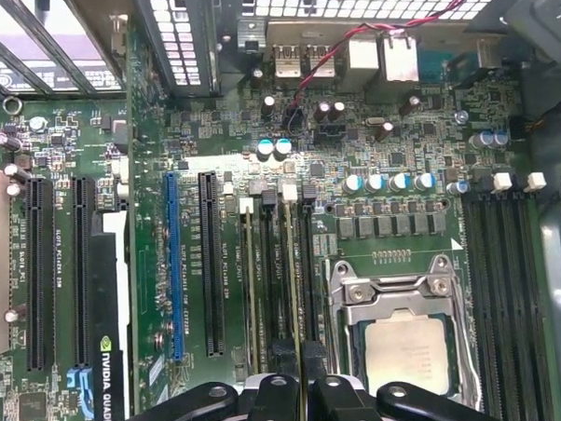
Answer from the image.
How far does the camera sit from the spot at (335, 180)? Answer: Somewhere near 20.1 centimeters.
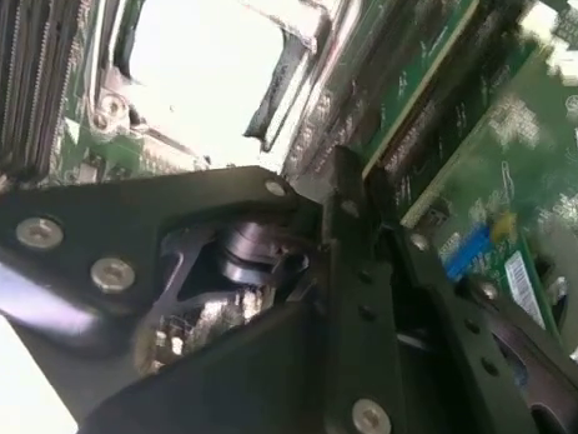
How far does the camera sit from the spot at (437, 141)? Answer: Somewhere near 15.4 centimeters.
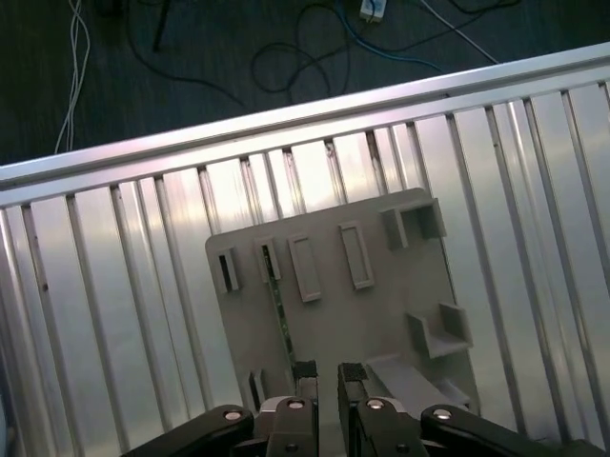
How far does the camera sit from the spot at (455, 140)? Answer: Somewhere near 36.0 centimeters.
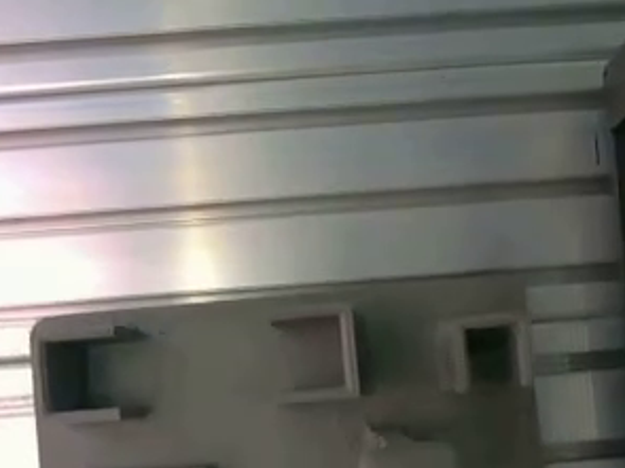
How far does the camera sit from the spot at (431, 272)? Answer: Somewhere near 37.2 centimeters.
